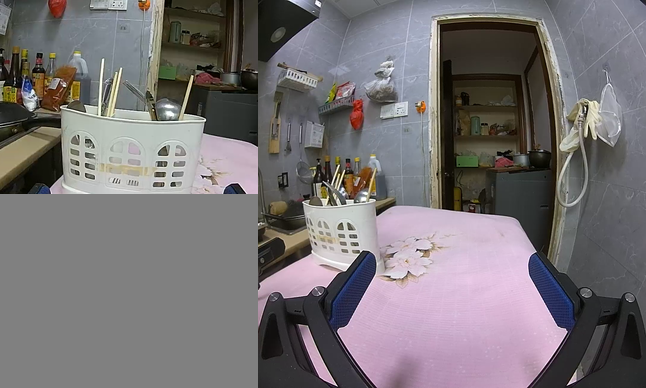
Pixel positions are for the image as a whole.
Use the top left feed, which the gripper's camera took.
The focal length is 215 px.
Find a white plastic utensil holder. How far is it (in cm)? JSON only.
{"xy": [131, 161], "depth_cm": 24.6}
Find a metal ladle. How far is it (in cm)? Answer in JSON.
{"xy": [166, 109], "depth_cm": 29.7}
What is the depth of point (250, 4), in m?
1.540
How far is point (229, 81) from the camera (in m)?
1.526
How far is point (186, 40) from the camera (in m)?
2.104
